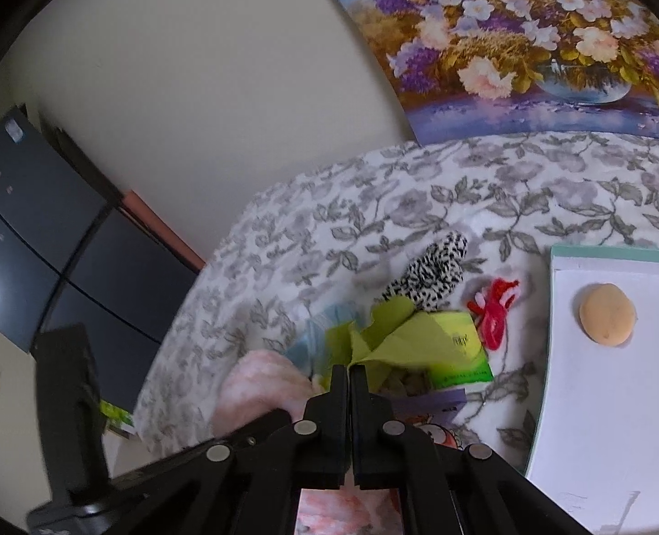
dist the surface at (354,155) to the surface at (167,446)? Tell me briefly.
Roughly 68.3 cm in a straight line.
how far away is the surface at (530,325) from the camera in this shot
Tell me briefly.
Somewhere near 17.8 cm.
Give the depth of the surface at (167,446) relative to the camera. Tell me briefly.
Looks like 33.5 cm.
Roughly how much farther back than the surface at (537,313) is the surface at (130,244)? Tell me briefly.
The surface at (130,244) is farther by 95.0 cm.
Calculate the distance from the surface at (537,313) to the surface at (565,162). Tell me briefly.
The distance is about 22.9 cm.
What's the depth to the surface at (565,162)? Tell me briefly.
24.4 cm, roughly.
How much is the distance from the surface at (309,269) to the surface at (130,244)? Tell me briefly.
They're about 121.8 cm apart.
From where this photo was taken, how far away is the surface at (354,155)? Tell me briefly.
Its depth is about 59.3 cm.
